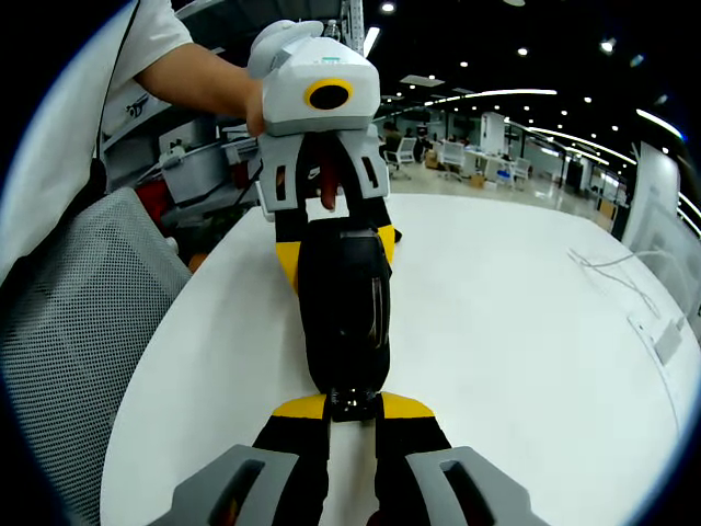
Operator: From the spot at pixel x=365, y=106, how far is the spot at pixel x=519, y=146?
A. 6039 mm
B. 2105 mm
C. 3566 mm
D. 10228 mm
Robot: A
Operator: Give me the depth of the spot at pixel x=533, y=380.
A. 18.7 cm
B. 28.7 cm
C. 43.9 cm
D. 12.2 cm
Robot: D
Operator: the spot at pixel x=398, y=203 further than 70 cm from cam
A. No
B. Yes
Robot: A
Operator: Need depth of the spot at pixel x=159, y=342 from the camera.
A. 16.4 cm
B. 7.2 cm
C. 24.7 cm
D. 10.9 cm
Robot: A
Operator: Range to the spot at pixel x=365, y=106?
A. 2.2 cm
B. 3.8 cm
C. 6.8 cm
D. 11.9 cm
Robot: D
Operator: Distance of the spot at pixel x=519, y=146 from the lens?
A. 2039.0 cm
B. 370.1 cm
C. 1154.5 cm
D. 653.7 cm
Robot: B
